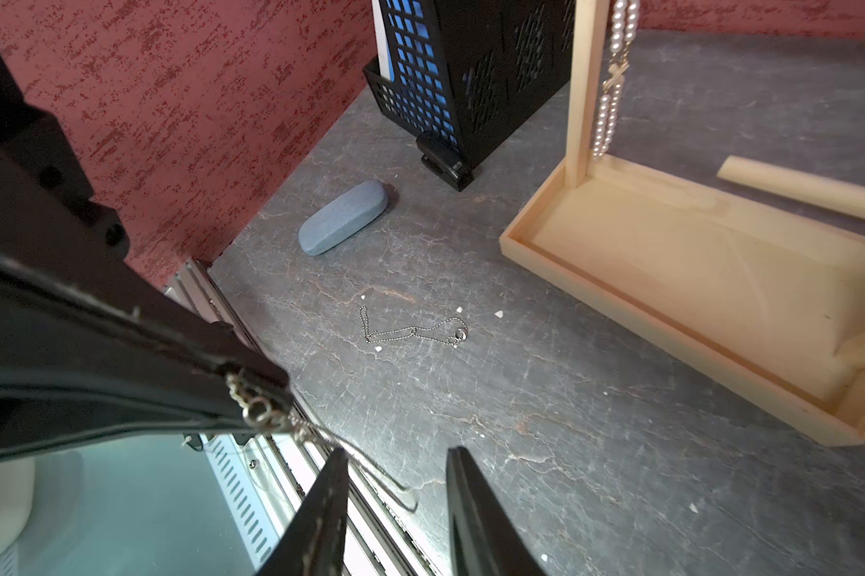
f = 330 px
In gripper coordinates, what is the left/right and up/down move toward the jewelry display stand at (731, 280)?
32 centimeters to the right and 5 centimeters down
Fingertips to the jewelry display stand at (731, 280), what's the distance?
40 centimeters
